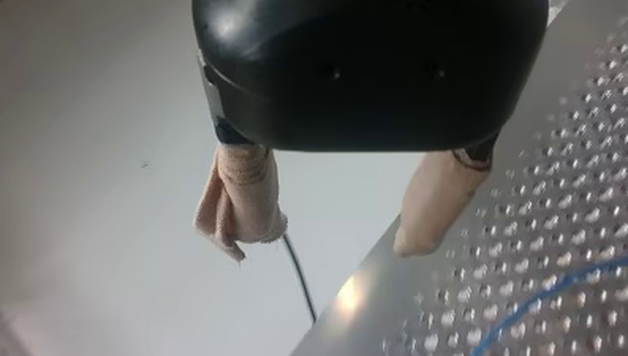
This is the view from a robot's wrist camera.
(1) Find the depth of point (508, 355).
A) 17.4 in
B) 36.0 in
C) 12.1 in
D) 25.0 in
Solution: C)
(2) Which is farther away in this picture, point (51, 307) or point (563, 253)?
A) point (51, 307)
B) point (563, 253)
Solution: A)
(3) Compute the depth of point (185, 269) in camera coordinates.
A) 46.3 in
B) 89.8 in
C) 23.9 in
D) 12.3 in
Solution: A)
